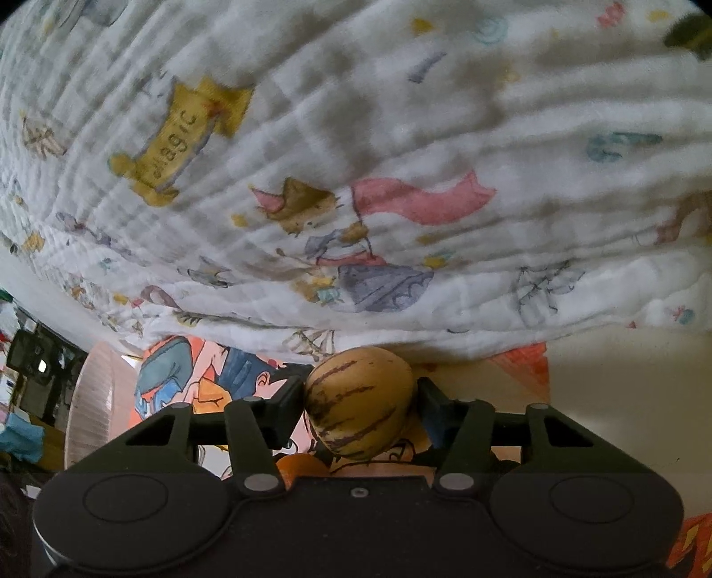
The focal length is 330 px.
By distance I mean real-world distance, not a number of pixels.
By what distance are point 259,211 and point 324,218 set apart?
2.4 centimetres

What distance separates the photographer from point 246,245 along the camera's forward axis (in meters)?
0.130

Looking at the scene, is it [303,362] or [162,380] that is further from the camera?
[162,380]

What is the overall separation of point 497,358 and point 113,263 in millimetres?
269

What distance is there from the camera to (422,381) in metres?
0.129

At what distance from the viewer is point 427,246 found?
11.3cm

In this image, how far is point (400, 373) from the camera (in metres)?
0.126

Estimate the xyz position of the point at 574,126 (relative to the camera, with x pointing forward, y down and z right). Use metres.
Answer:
(0.061, -0.044, 0.053)

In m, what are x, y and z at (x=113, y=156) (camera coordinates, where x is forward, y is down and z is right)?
(0.092, -0.058, -0.095)

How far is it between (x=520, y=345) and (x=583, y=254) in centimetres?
5.9

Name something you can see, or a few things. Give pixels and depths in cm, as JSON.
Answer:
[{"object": "melon", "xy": [361, 400], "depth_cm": 11.8}, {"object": "pale plate", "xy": [89, 409], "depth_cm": 81.6}, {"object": "orange", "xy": [303, 465], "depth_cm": 15.6}]

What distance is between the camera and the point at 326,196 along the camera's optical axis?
100 millimetres

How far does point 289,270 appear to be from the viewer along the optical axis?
0.143 m

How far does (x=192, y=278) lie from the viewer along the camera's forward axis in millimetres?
175

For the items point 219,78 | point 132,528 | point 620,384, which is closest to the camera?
point 132,528

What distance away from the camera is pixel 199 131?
0.083 m

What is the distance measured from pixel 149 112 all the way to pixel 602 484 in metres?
0.153

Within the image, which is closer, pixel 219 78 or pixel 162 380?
pixel 219 78
